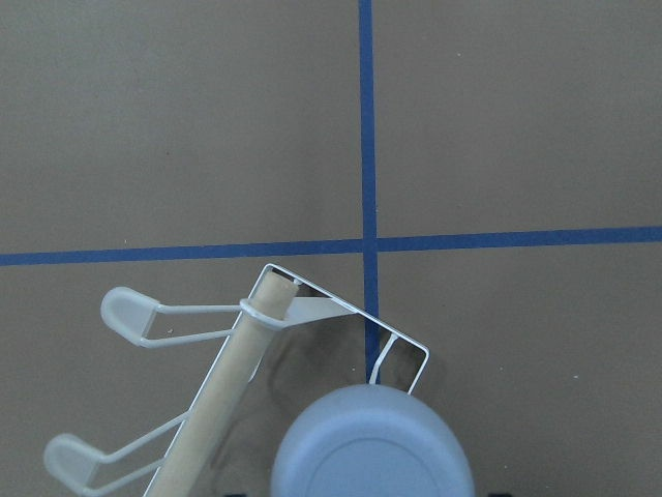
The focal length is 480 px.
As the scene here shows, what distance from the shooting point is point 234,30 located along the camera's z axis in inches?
15.35

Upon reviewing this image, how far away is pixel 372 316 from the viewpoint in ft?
1.118

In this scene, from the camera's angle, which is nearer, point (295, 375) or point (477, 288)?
point (477, 288)

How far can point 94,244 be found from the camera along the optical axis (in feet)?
1.312

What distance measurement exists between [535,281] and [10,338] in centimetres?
42.3

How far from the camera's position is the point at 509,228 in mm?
326

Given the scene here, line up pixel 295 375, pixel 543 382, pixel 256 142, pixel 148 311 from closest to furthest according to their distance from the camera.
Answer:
pixel 148 311
pixel 543 382
pixel 295 375
pixel 256 142

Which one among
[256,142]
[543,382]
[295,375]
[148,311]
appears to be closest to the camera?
[148,311]

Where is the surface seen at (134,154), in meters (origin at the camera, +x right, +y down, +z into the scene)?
(-0.163, -0.080, 0.400)

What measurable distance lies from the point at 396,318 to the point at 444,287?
3.9 cm

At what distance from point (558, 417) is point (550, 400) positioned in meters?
0.012

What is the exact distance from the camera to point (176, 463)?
6.95 inches

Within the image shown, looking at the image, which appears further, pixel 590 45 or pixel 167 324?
pixel 167 324

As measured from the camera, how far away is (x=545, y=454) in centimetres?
30.8

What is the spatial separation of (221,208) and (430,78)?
7.29 inches

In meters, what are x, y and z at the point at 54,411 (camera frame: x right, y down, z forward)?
(-0.227, 0.132, 0.392)

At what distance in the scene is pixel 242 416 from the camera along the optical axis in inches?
13.96

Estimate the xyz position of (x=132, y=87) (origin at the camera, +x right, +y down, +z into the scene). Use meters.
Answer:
(-0.168, -0.138, 0.407)

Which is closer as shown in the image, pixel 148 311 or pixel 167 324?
pixel 148 311

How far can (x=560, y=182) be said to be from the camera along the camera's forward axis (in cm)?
32.2

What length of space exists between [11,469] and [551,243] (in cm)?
45.9

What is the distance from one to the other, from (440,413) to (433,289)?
3.30 inches

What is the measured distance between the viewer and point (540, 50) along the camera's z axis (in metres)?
0.333
